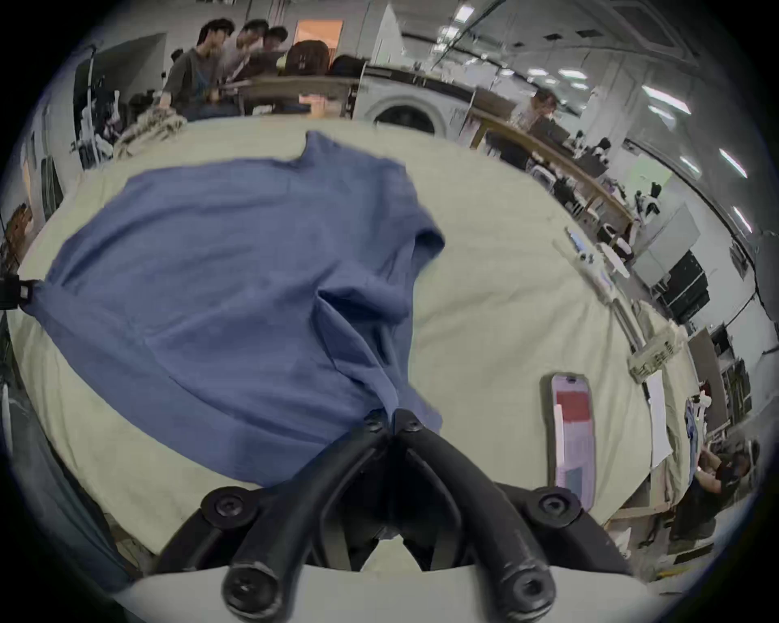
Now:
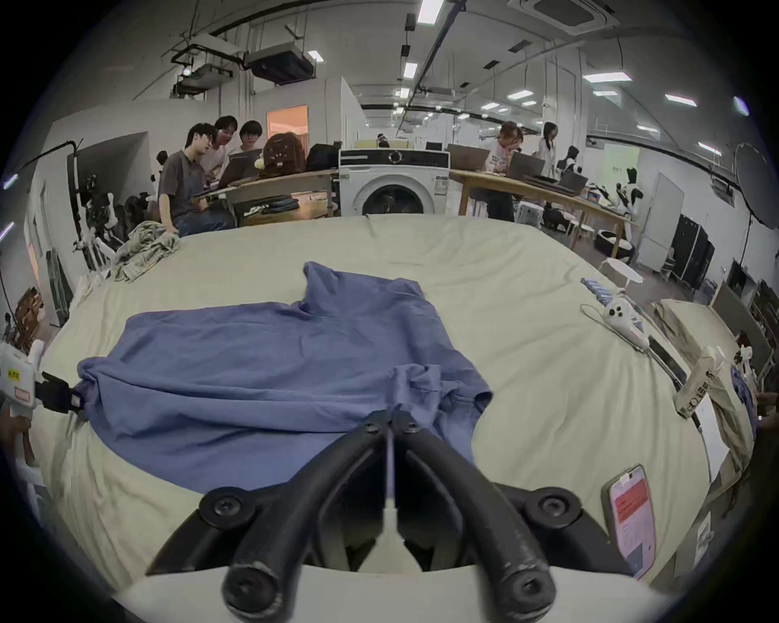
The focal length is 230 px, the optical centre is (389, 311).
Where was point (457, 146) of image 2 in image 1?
[486, 91]
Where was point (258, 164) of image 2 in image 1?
[279, 64]
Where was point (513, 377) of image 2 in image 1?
[468, 249]
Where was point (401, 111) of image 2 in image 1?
[443, 48]
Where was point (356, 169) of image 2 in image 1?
[378, 83]
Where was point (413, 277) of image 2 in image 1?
[402, 166]
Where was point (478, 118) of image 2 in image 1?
[522, 79]
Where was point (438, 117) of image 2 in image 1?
[480, 65]
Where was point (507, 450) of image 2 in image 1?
[448, 293]
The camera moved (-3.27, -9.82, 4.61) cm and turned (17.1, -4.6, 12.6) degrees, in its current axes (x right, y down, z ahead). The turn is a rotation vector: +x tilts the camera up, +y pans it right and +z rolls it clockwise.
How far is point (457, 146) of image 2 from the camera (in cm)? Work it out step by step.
Same point in image 1: (486, 91)
Lens distortion: too large to triangulate
Depth by eye ≈ 118.9 cm
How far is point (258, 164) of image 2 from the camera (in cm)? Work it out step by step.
Same point in image 1: (279, 64)
Lens distortion: too large to triangulate
Depth by eye ≈ 96.2 cm
